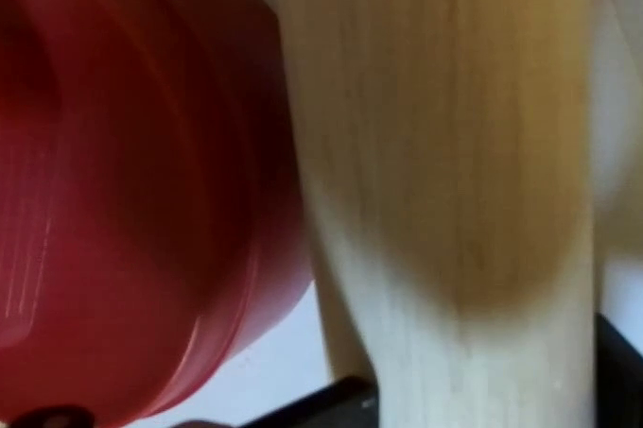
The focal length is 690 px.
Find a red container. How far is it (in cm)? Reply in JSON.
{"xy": [50, 96], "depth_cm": 14.0}
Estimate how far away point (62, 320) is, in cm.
16.0
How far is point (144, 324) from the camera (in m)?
0.15
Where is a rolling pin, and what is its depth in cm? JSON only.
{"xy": [432, 9], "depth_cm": 11.1}
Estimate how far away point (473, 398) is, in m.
0.14
